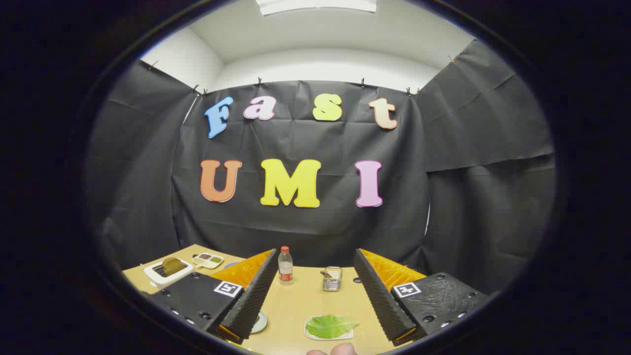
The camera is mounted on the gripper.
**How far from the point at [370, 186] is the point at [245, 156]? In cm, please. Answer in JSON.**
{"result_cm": 81.0}

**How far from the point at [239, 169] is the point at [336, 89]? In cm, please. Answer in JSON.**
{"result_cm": 92.8}

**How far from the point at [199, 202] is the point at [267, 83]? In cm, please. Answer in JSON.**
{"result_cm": 113.6}

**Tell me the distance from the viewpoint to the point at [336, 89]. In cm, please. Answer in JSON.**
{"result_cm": 96.9}

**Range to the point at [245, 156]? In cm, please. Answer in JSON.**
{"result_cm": 93.7}

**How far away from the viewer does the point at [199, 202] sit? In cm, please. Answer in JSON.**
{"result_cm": 84.5}

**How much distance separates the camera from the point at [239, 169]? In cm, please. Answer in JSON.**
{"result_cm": 92.6}

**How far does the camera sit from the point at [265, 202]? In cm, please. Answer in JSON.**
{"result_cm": 90.6}

